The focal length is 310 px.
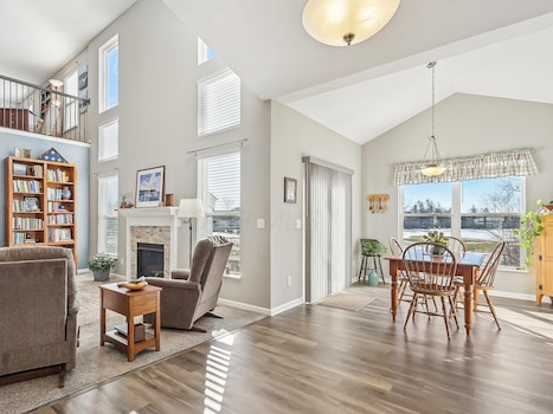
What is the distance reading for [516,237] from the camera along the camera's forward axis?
538 cm

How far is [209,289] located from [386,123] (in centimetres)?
466

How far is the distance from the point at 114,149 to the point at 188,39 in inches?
116

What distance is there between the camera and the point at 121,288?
2.65m

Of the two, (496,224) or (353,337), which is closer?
(353,337)

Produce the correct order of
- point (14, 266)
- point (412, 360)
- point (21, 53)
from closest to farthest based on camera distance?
point (14, 266)
point (412, 360)
point (21, 53)

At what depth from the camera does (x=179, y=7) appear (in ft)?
10.2

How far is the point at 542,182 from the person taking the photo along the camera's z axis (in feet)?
17.0

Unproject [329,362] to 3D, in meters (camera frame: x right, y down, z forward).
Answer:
(0.44, 1.37, 2.73)

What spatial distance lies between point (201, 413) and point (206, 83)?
177 inches

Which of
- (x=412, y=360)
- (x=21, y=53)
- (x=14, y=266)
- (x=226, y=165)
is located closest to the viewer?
(x=14, y=266)

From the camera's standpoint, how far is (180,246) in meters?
4.98

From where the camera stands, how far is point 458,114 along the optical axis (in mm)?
5828

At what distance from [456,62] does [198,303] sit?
4583 millimetres

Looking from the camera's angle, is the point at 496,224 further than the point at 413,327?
Yes

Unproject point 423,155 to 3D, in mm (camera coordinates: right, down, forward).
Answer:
(2650, -933, 6135)

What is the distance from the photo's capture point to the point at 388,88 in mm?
4849

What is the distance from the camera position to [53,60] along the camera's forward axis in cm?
810

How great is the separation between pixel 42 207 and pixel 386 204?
7.02 meters

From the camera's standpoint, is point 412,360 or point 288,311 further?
point 288,311

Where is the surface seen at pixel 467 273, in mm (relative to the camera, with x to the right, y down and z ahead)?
(2054, 749, 3641)

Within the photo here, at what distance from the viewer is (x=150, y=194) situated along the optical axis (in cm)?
547

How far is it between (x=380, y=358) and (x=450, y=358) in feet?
2.03
